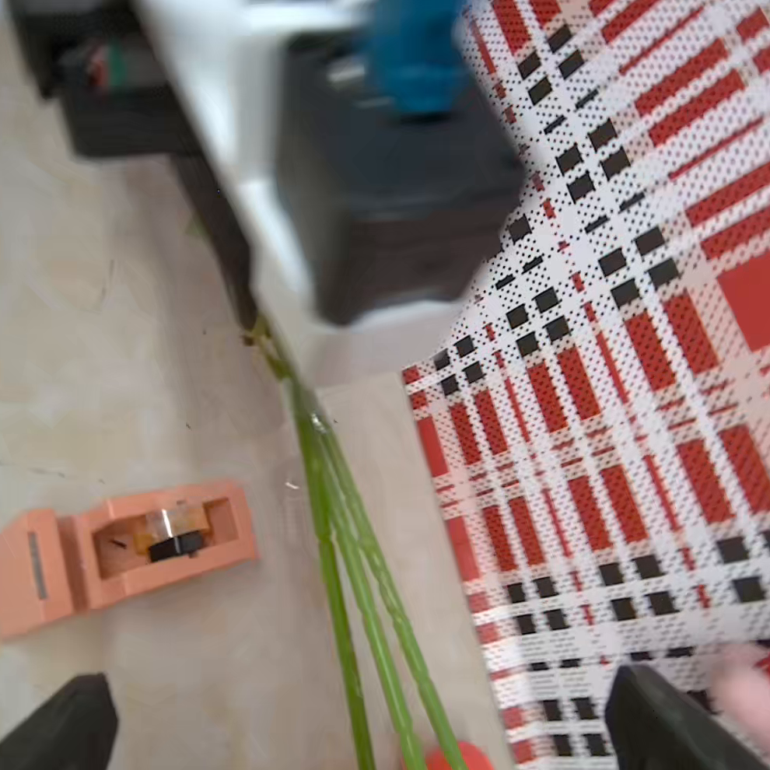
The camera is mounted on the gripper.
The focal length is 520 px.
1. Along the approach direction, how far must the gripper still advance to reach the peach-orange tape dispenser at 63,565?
10.5 centimeters
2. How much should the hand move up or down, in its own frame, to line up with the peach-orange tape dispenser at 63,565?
5.9 centimeters down
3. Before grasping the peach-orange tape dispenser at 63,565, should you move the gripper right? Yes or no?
no
